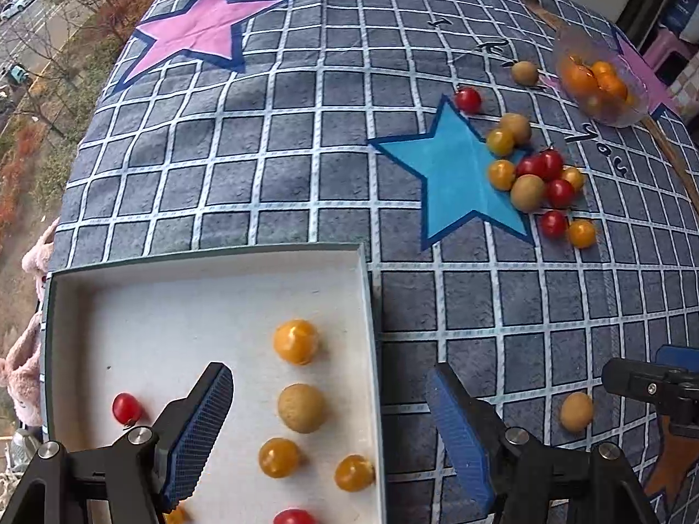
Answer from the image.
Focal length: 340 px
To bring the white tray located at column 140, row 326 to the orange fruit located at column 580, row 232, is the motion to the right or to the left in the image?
right

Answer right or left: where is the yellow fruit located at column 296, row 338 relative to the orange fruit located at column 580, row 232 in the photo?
left

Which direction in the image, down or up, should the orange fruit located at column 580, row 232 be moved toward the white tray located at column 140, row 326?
down

